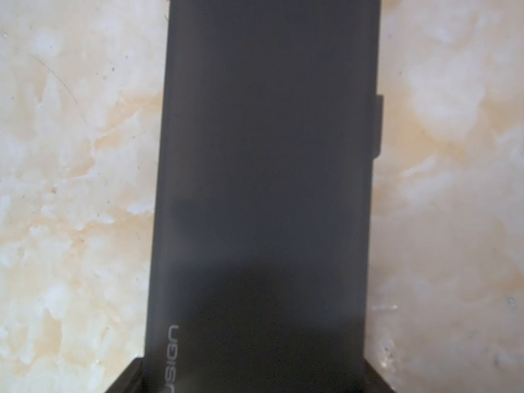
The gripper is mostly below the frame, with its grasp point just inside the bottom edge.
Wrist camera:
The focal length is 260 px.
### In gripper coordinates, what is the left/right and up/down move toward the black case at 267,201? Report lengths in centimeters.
right 0.7 centimeters, then up 5.8 centimeters

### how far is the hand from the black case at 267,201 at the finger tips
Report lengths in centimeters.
6.0 centimeters

